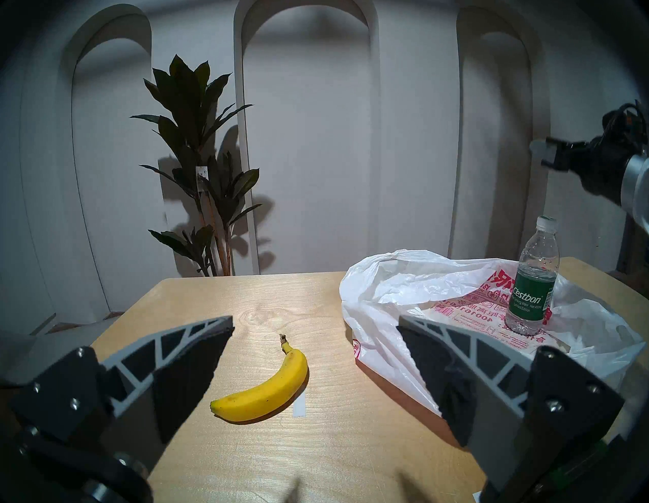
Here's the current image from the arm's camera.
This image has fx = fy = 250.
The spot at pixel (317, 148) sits 1.561 metres from the camera.
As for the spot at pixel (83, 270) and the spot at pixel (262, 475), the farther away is the spot at pixel (83, 270).
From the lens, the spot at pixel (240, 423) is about 0.245 metres away.
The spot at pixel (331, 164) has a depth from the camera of 1.599 metres.
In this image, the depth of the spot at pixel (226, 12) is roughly 1.098 metres.
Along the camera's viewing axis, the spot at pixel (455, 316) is 0.419 metres out.
